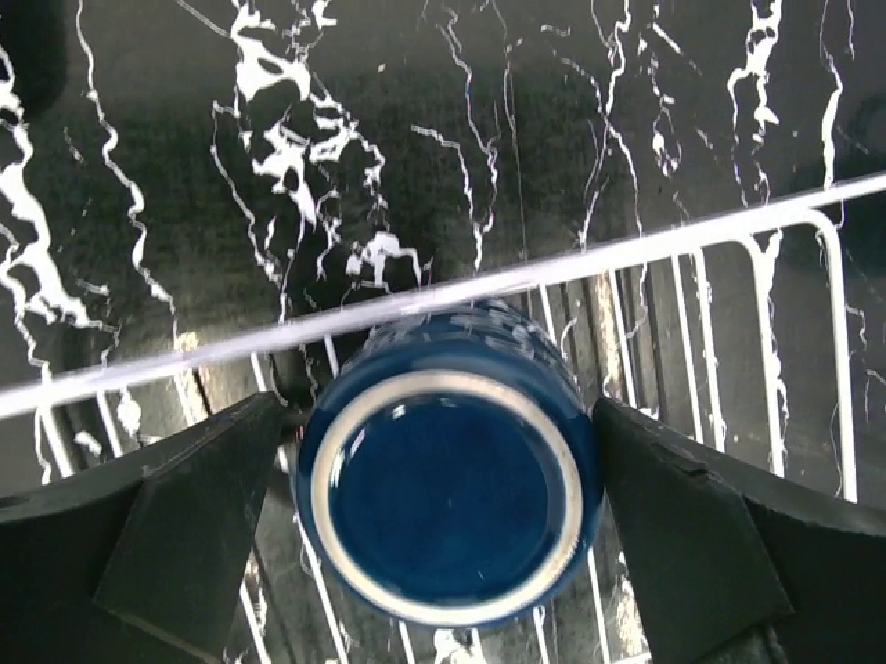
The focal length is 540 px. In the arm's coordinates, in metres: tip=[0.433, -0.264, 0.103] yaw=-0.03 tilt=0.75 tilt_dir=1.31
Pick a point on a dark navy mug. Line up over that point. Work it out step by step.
Dark navy mug: at (447, 480)
Spot straight below the gripper: (438, 407)
Gap right in the picture: about 0.000 m
Gap up in the picture: about -0.016 m
Picture right, in the arm's axes = (cos(yaw), sin(yaw)) = (cos(-0.03), sin(-0.03)) = (1.000, -0.030)
Picture up, in the arm's axes = (-sin(yaw), cos(yaw)) = (0.030, 1.000)
Move = gap right * picture right + gap up * picture up = 0.000 * (1.000, -0.030) + (-0.016) * (0.030, 1.000) = (0.000, -0.016) m
Target = tip + move = (0.433, -0.264) + (0.000, -0.016) = (0.433, -0.280) m
Distance to move = sqrt(0.000^2 + (-0.016)^2) = 0.016 m
Lined up to begin with (within 0.02 m)? 0.016 < 0.02, so yes
